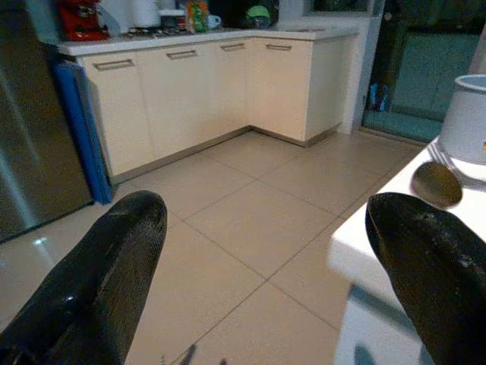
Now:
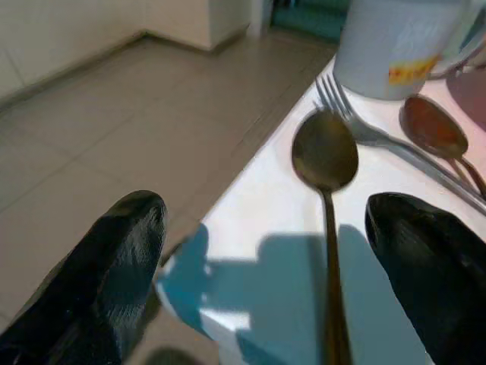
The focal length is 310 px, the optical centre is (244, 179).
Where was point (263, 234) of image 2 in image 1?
hidden
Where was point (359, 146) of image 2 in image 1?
[462, 186]
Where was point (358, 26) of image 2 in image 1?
[457, 111]
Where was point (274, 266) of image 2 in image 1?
hidden
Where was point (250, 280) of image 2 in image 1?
hidden
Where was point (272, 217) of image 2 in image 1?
hidden
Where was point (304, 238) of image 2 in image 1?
hidden
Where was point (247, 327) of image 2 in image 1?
hidden
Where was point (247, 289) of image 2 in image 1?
hidden
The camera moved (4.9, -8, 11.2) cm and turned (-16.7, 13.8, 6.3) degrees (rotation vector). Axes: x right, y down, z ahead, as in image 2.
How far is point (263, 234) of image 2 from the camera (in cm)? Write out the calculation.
Match in image 1: hidden, so can't triangulate
Estimated depth ~ 16.0 cm
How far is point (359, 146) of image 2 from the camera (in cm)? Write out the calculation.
Match in image 1: (462, 186)
Lens distortion: small
With the camera's turn undone = (462, 186) rotated by (16.7, -13.8, -6.3) degrees = (366, 80)
Parallax in y = 80 - 146 = -66 px
Pixels from centre = 80 - 179 = -99 px
Depth = (focal length * move down - pixels from centre * move ahead) / parallax = (310 * (-8) - (-99) * 11.2) / (-66) = (-2480 - (-1108.8)) / (-66) = -1371.2 / (-66) = 20.8 cm
